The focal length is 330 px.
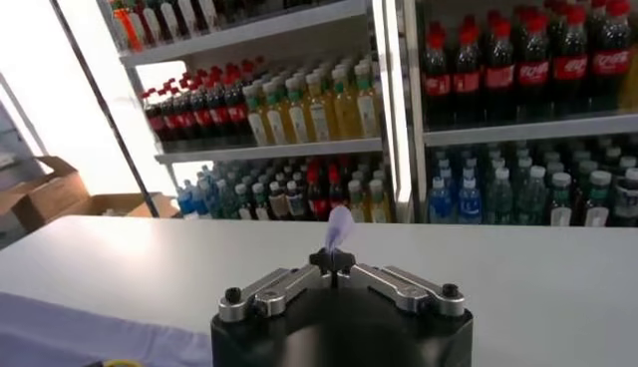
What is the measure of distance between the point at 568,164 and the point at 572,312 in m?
0.82

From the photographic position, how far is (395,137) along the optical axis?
81.2cm

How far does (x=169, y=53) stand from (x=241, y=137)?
13.36 inches

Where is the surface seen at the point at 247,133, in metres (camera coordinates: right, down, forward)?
(-0.251, -0.182, 1.108)

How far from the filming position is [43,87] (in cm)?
218.4

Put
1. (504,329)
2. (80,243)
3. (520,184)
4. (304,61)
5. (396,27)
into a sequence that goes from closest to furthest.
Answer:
(504,329)
(80,243)
(396,27)
(520,184)
(304,61)

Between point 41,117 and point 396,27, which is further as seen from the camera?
point 41,117

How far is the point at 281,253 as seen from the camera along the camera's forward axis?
0.43 m

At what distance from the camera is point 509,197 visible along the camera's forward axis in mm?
887

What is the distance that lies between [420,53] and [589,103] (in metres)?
0.41

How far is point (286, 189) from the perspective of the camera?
114.0cm

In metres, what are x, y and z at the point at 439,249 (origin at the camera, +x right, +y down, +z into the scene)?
(0.135, 0.072, 0.381)

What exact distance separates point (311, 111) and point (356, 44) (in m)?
0.36

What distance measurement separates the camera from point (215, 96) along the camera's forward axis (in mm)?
1072

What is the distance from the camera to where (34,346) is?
0.37 meters

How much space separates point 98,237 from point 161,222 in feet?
0.39

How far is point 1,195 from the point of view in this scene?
7.649 ft

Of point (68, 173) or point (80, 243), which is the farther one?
point (68, 173)

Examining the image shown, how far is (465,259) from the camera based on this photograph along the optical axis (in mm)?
358

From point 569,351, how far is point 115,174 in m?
2.72

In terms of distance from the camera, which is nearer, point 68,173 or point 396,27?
point 396,27

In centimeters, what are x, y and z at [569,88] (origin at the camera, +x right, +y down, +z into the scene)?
(56.4, -22.6, 74.7)

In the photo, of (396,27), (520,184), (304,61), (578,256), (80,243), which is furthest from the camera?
(304,61)
